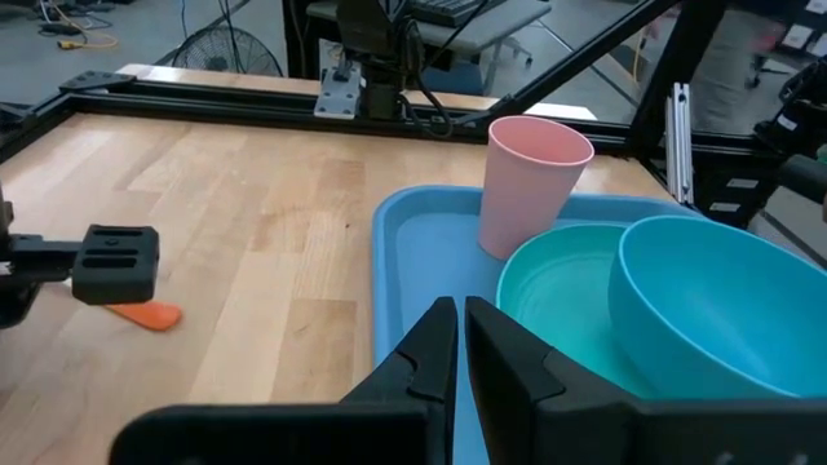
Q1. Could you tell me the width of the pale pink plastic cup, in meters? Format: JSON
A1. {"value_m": 0.069}

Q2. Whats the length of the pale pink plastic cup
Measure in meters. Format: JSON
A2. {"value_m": 0.101}

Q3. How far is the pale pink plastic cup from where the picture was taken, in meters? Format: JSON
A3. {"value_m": 0.327}

